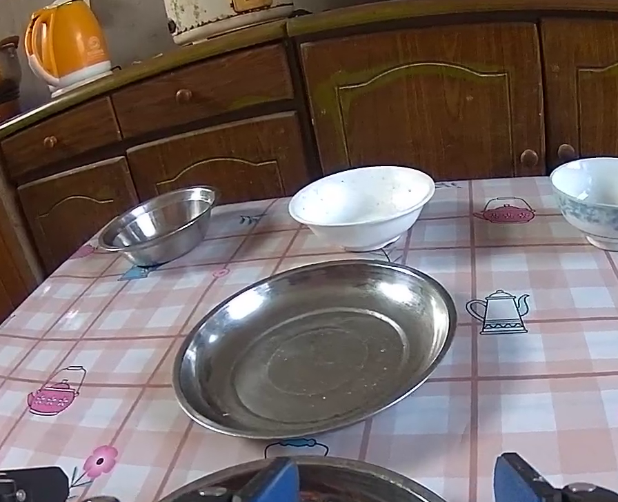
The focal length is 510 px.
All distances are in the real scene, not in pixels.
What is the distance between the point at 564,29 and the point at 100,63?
3.221 ft

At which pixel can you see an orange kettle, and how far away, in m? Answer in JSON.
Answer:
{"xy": [68, 42], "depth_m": 1.047}

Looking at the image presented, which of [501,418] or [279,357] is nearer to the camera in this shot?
[501,418]

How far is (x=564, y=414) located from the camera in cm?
27.5

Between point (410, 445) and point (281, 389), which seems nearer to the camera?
point (410, 445)

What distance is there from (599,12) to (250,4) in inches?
25.16

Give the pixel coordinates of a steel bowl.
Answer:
(160,227)

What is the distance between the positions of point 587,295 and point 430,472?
0.22m

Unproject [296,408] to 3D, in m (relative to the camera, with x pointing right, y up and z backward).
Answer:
(-0.010, -0.107, -0.342)

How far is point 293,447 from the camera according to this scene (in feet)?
1.02

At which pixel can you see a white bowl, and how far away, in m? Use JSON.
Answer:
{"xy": [361, 203], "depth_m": 0.591}

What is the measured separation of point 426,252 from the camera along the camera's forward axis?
50.3 centimetres

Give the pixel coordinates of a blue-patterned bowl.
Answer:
(612, 197)

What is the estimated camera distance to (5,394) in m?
0.45

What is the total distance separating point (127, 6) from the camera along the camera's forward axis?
1.34 metres

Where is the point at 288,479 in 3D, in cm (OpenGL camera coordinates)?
(-0.6, -5.4, -11.5)

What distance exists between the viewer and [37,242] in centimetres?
116.6

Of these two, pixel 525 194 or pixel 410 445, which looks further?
pixel 525 194

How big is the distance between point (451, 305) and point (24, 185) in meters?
1.10

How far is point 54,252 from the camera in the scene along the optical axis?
1160 mm

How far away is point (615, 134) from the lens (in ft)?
2.25
